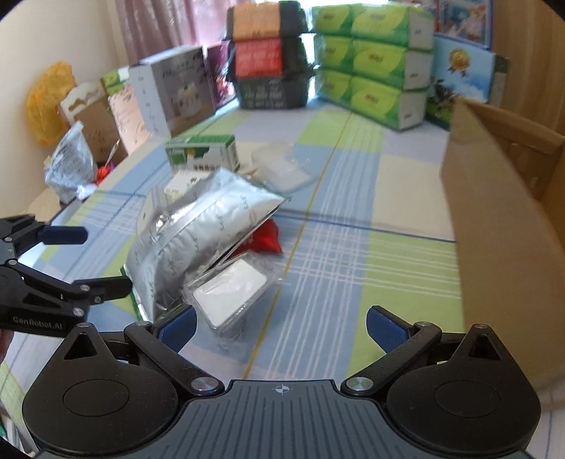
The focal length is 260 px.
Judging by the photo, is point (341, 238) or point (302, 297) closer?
point (302, 297)

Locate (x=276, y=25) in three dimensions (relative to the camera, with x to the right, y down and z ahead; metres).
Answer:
(-0.010, -0.431, 0.392)

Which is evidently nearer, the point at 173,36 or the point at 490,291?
the point at 490,291

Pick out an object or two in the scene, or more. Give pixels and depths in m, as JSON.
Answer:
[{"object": "cardboard box", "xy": [501, 219], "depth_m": 0.146}]

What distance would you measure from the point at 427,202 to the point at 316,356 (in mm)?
241

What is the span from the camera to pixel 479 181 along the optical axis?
0.192 m

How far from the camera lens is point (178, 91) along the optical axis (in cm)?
45.9

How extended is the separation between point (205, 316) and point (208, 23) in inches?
64.39

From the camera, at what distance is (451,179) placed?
0.283m

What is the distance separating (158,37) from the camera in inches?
46.79

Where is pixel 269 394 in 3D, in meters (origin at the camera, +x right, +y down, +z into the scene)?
(-0.003, 0.035, 0.054)

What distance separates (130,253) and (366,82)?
1.626ft

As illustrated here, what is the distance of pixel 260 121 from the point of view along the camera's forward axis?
0.510 m

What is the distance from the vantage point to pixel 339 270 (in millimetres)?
253

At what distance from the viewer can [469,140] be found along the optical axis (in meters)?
0.214

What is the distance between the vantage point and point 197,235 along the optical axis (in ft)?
0.770

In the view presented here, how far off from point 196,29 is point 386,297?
5.500 ft

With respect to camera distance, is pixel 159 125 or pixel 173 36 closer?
pixel 159 125
